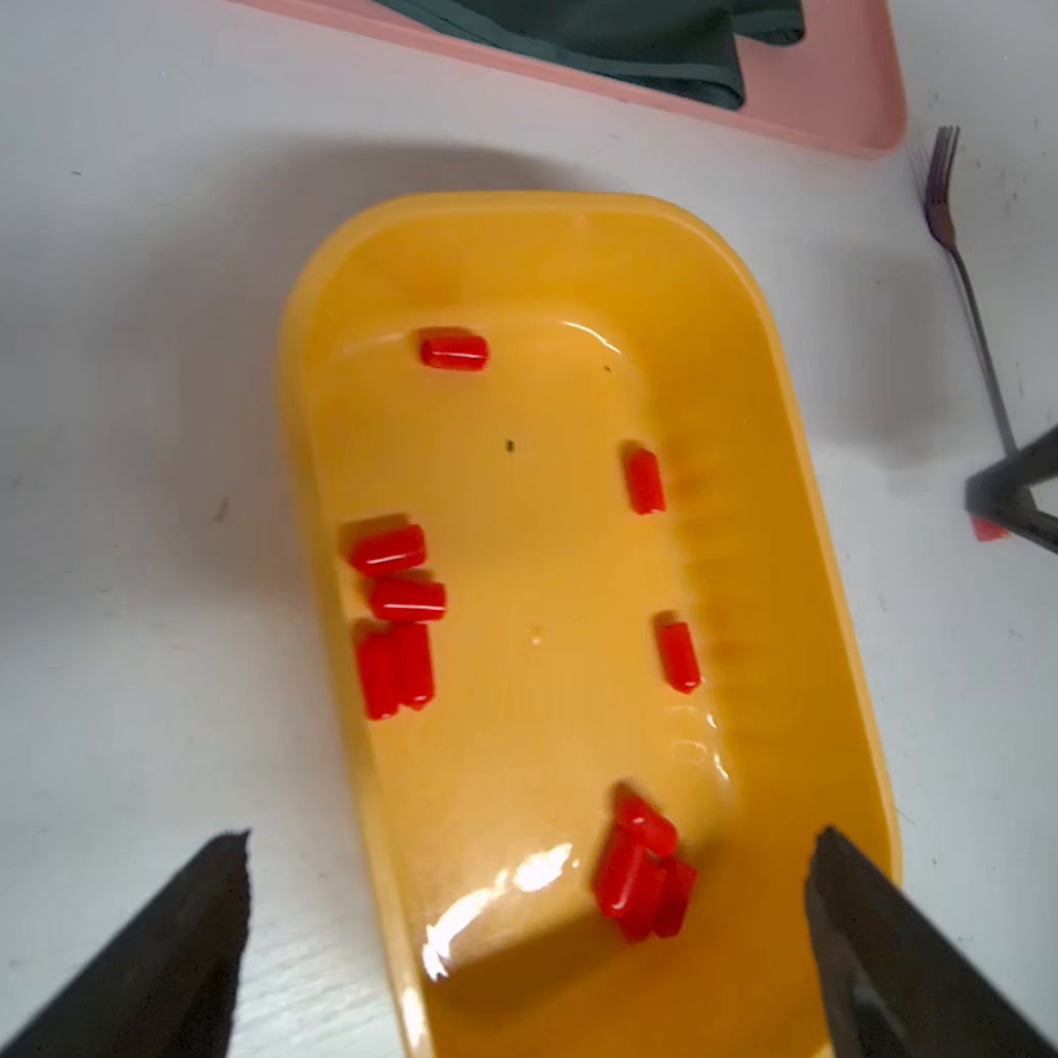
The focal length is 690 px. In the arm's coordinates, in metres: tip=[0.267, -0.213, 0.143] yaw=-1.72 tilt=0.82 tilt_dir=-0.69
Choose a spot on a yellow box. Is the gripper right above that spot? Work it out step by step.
Yellow box: pixel (612, 300)
Spot straight below the gripper: (326, 735)
Offset right in the picture: about 0.094 m
Offset up in the picture: about 0.142 m
Picture right, in the arm's axes = (cos(yaw), sin(yaw)) = (cos(-1.72), sin(-1.72)) = (-0.149, -0.989)
Picture up, in the arm's axes = (-sin(yaw), cos(yaw)) = (0.989, -0.149)
Move = offset right * picture right + offset up * picture up = 0.094 * (-0.149, -0.989) + 0.142 * (0.989, -0.149) = (0.126, -0.114) m
Target = tip + move = (0.267, -0.213) + (0.126, -0.114) = (0.393, -0.327) m
Length of the move = sqrt(0.126^2 + (-0.114)^2) = 0.170 m
Lined up (within 0.02 m)? 0.170 >= 0.02, so no
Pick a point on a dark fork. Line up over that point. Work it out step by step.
Dark fork: pixel (946, 134)
Spot straight below the gripper: (326, 735)
Offset right in the picture: about 0.324 m
Offset up in the picture: about 0.282 m
Picture right, in the arm's axes = (cos(yaw), sin(yaw)) = (cos(-1.72), sin(-1.72)) = (-0.149, -0.989)
Picture up, in the arm's axes = (-sin(yaw), cos(yaw)) = (0.989, -0.149)
Move = offset right * picture right + offset up * picture up = 0.324 * (-0.149, -0.989) + 0.282 * (0.989, -0.149) = (0.231, -0.362) m
Target = tip + move = (0.267, -0.213) + (0.231, -0.362) = (0.498, -0.575) m
Length of the move = sqrt(0.231^2 + (-0.362)^2) = 0.429 m
Lined up to begin with (within 0.02 m)? 0.429 >= 0.02, so no
